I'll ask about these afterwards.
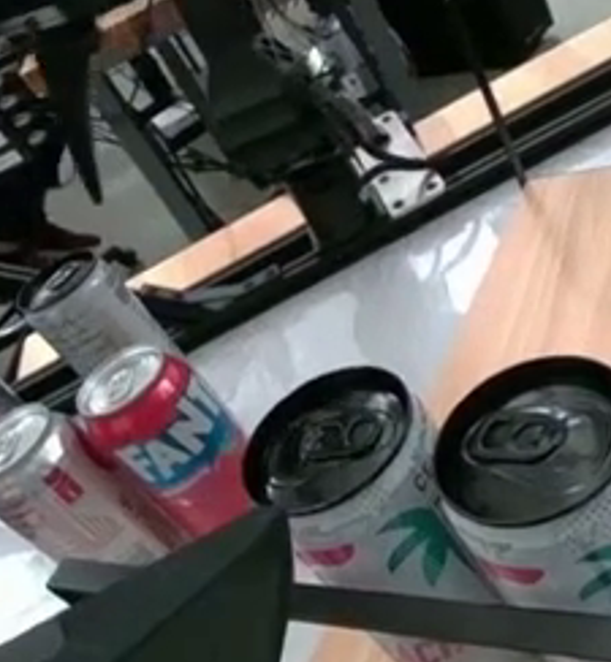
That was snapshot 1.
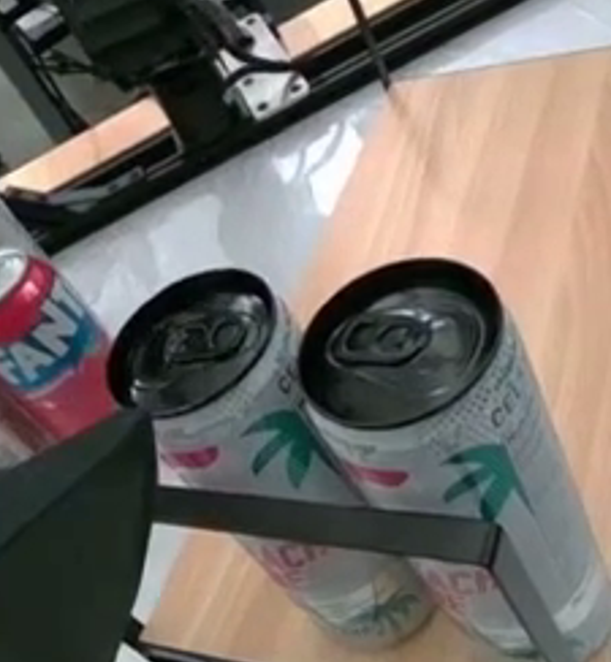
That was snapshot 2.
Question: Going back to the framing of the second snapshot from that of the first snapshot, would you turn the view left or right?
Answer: Right

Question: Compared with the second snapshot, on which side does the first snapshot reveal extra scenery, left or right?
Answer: Left

